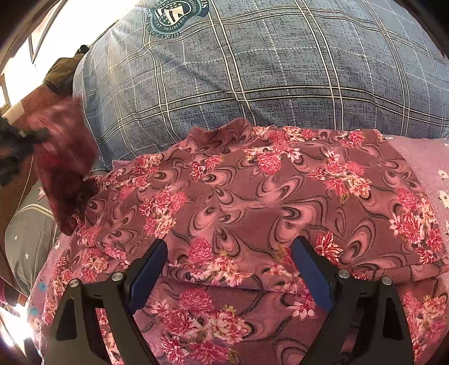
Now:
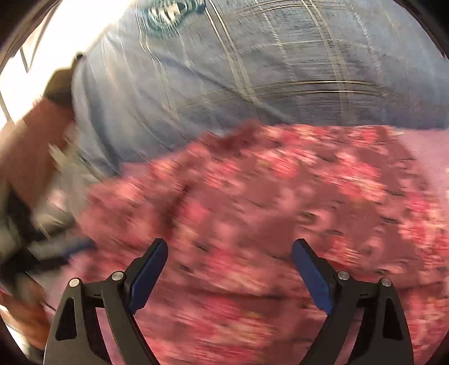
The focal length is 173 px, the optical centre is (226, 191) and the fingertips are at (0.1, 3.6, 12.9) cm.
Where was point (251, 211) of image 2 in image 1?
[233, 204]
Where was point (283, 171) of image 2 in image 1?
[268, 166]
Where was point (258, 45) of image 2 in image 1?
[254, 49]
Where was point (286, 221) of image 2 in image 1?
[269, 215]
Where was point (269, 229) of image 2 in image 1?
[251, 222]
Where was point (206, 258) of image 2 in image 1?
[186, 250]
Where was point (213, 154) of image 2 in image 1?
[201, 149]
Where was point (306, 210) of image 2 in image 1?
[290, 205]
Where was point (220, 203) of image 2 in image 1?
[203, 195]
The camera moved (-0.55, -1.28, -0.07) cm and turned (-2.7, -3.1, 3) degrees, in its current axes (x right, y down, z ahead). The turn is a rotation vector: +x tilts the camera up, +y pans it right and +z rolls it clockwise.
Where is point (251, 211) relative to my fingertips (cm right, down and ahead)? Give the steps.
Match in image 1: (233, 204)
Lens distortion: small
With the camera's turn undone = (233, 204) rotated by (2.7, 3.1, -3) degrees = (243, 195)
Shift in y = 195 - 211 = -16 px
Pixels from centre = 195 - 191 = 4 px
Depth = (focal length * move down - pixels from centre * move ahead) / shift = (173 * (-1.28) - 4 * (-0.07)) / (-16) = (-221.44 - (-0.28)) / (-16) = -221.16 / (-16) = 13.8 cm
Right of the camera = (x - centre x) * depth / focal length = (251 - 226) * 13.8 / 173 = 2.0 cm
Down from the camera = (y - centre y) * depth / focal length = (211 - 191) * 13.8 / 173 = 1.6 cm
From the fingertips = (right, down, depth) - fingertips = (2.0, 1.6, 13.8) - (0.1, 3.6, 12.9) = (1.9, -2.0, 0.9) cm
Would the fingertips close on that exact spot? maybe
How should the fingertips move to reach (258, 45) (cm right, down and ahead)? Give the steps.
Match in image 1: (254, 49)
Lens distortion: significant, but it mostly cancels in the depth
With the camera's turn undone = (254, 49) rotated by (2.7, 3.1, -3) degrees = (257, 32)
Shift in y = 32 - 45 = -13 px
Pixels from centre = 32 - 191 = -159 px
Depth = (focal length * move down - pixels from centre * move ahead) / shift = (173 * (-1.28) - (-159) * (-0.07)) / (-13) = (-221.44 - 11.13) / (-13) = -232.57 / (-13) = 17.9 cm
Right of the camera ~ 4.5 cm
Down from the camera ~ -21.0 cm
From the fingertips = (right, down, depth) - fingertips = (4.5, -21.0, 17.9) - (0.1, 3.6, 12.9) = (4.4, -24.6, 5.0) cm
Would the fingertips close on that exact spot? no
